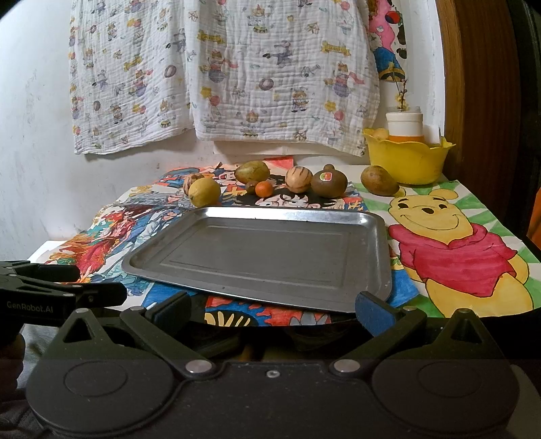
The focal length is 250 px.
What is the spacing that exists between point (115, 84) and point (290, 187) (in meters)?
0.649

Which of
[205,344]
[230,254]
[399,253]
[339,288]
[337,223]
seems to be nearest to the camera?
[205,344]

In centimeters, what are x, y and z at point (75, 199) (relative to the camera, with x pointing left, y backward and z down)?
(82.7, -81.0, -13.9)

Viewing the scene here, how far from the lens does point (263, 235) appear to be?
1.125 feet

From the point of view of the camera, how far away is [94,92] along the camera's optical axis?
22.64 inches

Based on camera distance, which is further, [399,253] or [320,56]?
[320,56]

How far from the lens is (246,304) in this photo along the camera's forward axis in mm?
229

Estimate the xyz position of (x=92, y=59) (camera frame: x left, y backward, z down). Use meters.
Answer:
(0.597, -0.513, -0.570)

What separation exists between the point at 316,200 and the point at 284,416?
0.425m

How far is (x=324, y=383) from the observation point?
49mm

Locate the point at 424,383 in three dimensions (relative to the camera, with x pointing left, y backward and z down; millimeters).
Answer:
(-35, -43, 35)

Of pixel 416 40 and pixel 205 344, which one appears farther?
pixel 416 40

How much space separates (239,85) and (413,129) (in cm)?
41.8

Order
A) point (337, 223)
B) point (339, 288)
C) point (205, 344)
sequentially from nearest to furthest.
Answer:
point (205, 344) < point (339, 288) < point (337, 223)

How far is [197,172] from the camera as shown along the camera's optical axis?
67.2cm

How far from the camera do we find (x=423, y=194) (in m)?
0.441

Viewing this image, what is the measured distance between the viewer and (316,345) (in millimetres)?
191

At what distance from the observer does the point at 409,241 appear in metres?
0.298

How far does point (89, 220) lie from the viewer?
85.1 centimetres

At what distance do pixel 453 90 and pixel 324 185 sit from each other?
41.4 cm

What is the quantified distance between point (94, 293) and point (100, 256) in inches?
9.15

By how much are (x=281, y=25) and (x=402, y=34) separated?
1.028 feet

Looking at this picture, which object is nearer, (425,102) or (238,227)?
(238,227)
